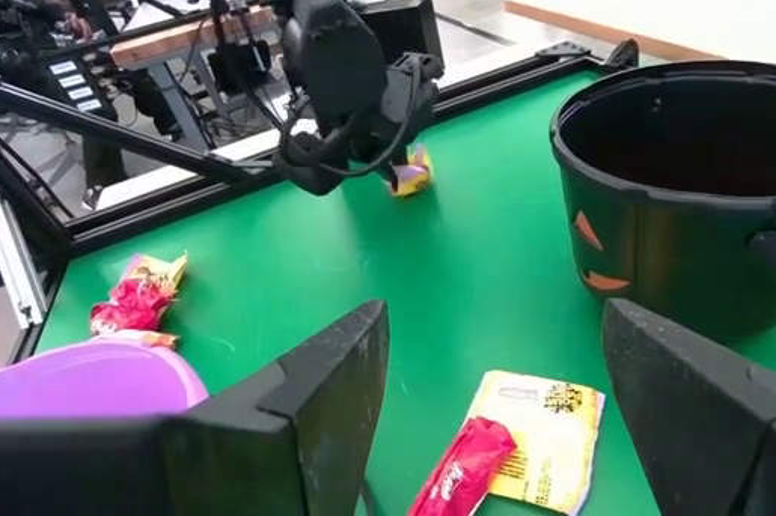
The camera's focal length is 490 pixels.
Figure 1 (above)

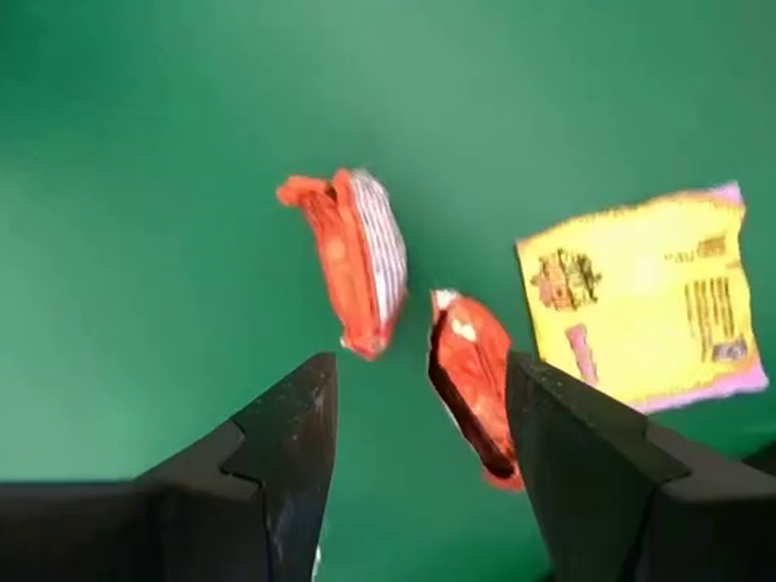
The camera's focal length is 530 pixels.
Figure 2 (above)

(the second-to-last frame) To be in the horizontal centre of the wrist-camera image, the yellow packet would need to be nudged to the left.
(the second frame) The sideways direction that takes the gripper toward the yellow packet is right.
